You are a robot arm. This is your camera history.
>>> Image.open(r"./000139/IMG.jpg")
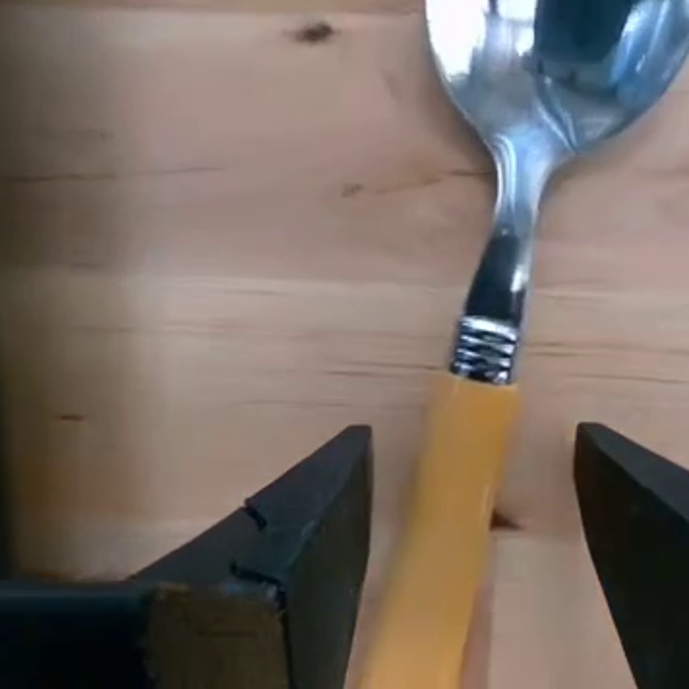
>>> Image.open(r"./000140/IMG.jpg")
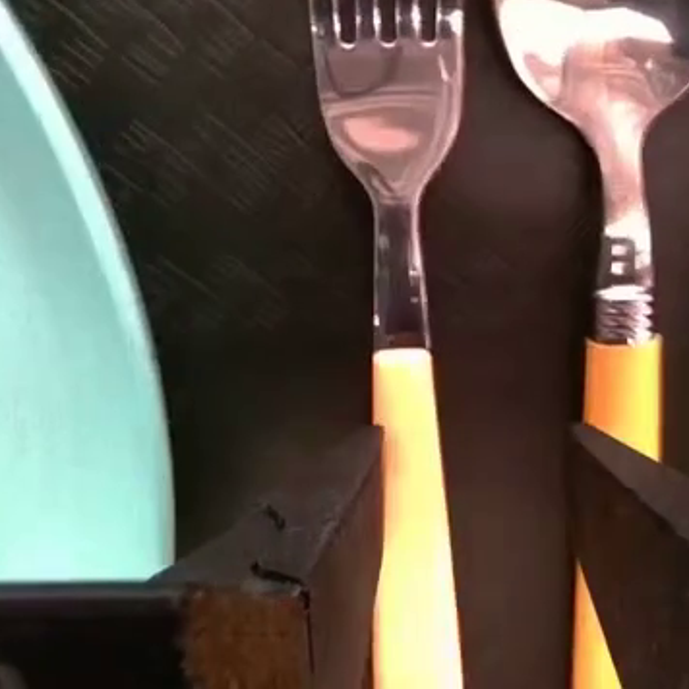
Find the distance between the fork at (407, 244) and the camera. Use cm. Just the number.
11.4
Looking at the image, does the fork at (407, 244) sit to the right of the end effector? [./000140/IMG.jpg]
No
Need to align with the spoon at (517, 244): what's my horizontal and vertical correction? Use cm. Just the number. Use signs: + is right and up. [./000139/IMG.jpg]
+0.5, +3.4
